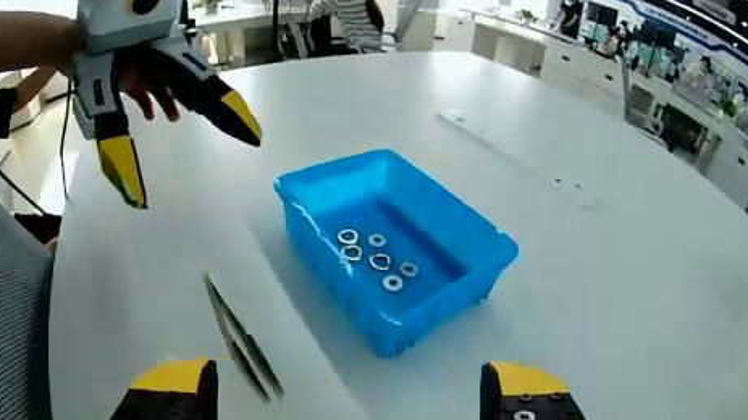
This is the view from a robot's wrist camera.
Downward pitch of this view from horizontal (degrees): 37°
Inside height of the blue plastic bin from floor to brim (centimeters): 5.2cm
